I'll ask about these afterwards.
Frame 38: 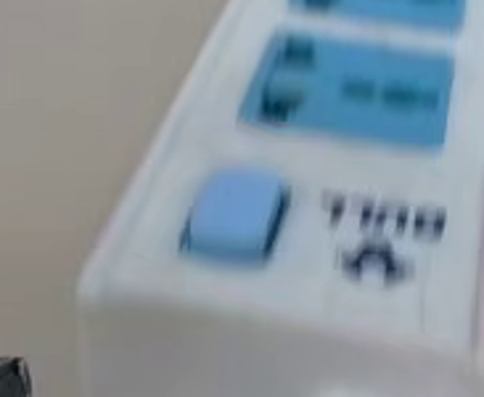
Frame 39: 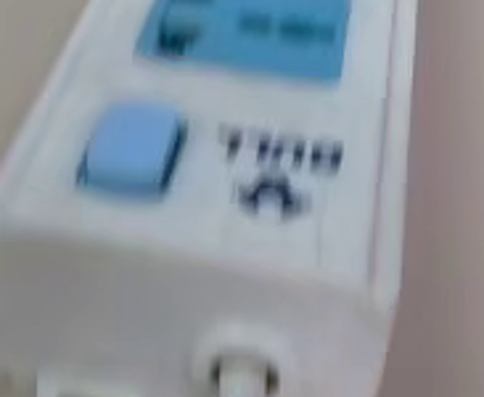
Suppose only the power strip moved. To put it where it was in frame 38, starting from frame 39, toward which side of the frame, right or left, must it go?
right
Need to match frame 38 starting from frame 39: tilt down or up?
up
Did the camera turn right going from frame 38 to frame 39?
yes
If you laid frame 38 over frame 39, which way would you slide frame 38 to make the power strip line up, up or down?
up
